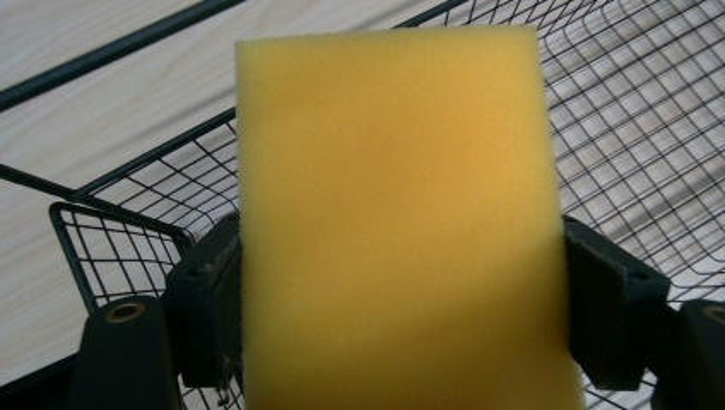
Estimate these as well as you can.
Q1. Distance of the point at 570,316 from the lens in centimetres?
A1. 7.9

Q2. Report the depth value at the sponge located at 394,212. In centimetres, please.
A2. 7.7

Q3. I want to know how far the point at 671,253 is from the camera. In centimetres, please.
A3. 18.5

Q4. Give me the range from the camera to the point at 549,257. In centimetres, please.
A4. 7.9

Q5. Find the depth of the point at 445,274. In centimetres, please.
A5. 7.6

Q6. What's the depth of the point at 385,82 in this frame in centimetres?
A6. 7.8

